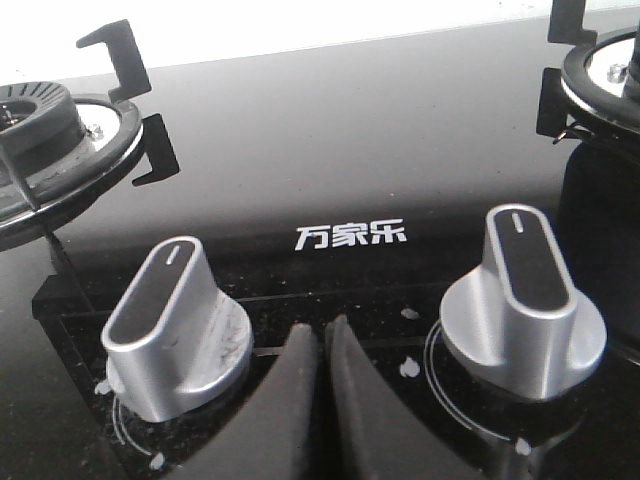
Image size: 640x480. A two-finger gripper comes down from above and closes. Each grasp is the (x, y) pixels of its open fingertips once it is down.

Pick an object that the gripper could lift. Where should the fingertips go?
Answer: [[76, 411], [281, 313]]

